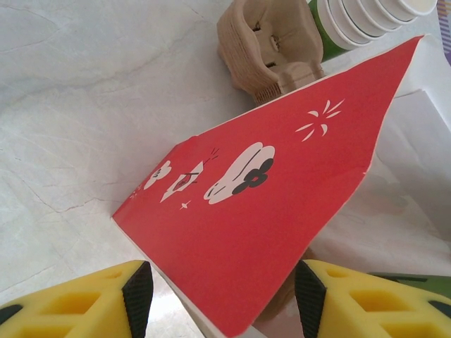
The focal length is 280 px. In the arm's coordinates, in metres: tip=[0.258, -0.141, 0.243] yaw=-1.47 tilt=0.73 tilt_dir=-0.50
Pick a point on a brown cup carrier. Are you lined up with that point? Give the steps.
Brown cup carrier: pixel (270, 48)
Spot straight below the gripper: (223, 274)
Gap right in the picture: about 0.152 m
Gap up in the picture: about 0.213 m
Picture right, in the arm's axes = (cos(yaw), sin(yaw)) = (cos(-1.47), sin(-1.47)) = (0.101, -0.995)
Picture up, in the arm's axes = (-sin(yaw), cos(yaw)) = (0.995, 0.101)
Move = gap right * picture right + gap up * picture up = 0.152 * (0.101, -0.995) + 0.213 * (0.995, 0.101) = (0.227, -0.130) m
New position = tip + move = (0.258, -0.141) + (0.227, -0.130) = (0.485, -0.271) m
Length of the move = sqrt(0.227^2 + (-0.130)^2) = 0.262 m
Lined up (within 0.02 m)? 0.262 >= 0.02, so no
